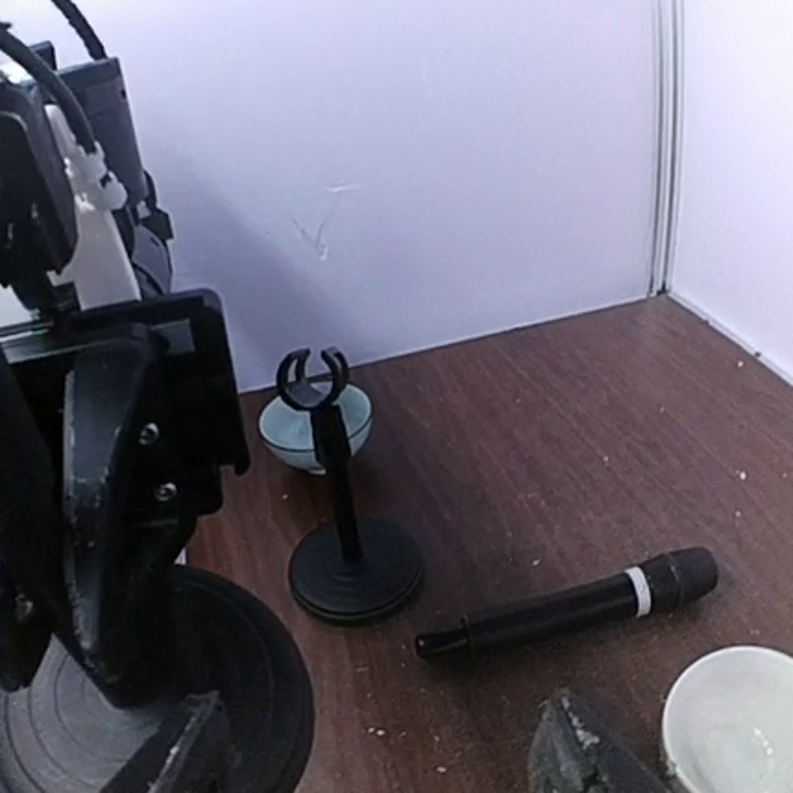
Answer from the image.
Which way to the black microphone at [670, 579] from the tool tip, left or right?
Answer:
Right
fingers to the white bowl at [749, 727] how far
(Unit: metres)
Answer:
0.38 m
What advance is still needed to bring the fingertips level with the black microphone at [670, 579] in metres?
Answer:
0.26 m
